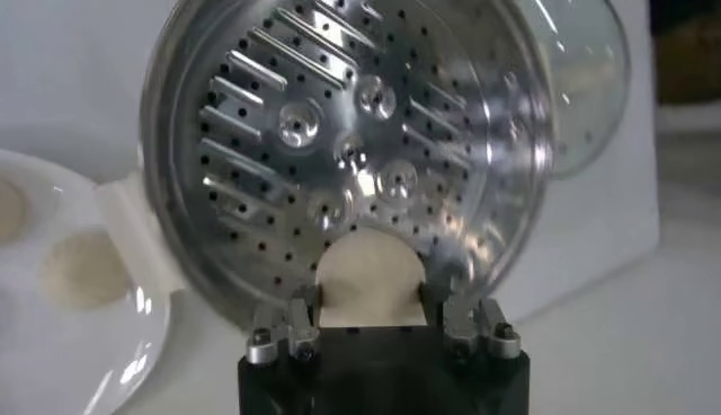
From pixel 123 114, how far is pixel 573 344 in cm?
70.0

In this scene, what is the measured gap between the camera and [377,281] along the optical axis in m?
0.233

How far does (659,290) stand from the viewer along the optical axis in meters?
0.650

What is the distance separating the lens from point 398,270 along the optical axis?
9.31 inches

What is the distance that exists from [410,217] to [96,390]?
399 mm

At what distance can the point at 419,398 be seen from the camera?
12.8cm

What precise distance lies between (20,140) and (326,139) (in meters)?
0.311

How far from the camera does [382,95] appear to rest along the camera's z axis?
1.052 feet

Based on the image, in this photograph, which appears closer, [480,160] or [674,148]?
[480,160]

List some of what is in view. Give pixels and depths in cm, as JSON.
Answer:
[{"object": "bun", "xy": [371, 279], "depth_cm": 23.4}, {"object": "steamer", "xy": [259, 124], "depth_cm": 29.3}]

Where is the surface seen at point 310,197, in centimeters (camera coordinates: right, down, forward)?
(-4.5, -1.4, 31.6)

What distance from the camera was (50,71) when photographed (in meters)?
0.362

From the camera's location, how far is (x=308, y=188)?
314mm

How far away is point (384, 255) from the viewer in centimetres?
23.8

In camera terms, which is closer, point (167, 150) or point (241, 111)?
point (167, 150)

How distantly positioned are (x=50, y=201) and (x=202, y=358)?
0.783 feet

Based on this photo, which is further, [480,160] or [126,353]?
[126,353]

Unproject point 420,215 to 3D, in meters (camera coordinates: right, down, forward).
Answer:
(0.055, 0.002, 0.352)
